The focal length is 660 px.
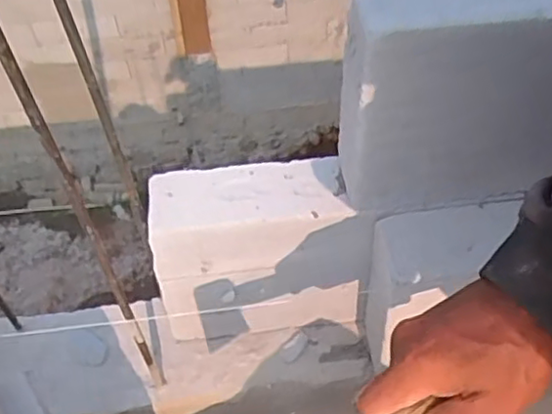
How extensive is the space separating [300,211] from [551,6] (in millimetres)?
267

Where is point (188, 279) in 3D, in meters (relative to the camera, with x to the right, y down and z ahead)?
(-0.086, 0.071, 0.653)

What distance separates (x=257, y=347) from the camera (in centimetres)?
73.4

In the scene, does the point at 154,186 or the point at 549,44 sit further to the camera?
the point at 154,186

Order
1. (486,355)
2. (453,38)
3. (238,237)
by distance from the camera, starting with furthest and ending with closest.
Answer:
(238,237), (453,38), (486,355)

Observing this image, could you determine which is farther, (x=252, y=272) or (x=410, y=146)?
(x=252, y=272)

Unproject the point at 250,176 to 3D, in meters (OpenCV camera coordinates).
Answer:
(-0.024, -0.029, 0.631)

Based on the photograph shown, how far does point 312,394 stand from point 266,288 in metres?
0.14

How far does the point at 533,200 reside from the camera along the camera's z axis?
0.37 meters

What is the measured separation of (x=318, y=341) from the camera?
0.74 metres

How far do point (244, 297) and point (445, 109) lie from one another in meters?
0.29

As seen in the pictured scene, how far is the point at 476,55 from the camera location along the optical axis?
466 millimetres

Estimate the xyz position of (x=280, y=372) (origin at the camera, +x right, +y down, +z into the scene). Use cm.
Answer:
(0.5, 17.6, 70.4)

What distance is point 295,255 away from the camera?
2.108ft

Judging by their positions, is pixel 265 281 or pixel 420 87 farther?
pixel 265 281

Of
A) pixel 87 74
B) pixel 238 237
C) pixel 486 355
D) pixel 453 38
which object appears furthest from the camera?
pixel 238 237

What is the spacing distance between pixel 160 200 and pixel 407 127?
24.0 centimetres

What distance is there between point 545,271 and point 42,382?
55.8 cm

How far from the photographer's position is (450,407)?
1.162 feet

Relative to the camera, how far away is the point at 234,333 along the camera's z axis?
2.423 ft

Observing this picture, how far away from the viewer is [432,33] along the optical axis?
0.45 m

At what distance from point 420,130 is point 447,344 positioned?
0.702ft

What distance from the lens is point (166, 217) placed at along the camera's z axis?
60.0 centimetres
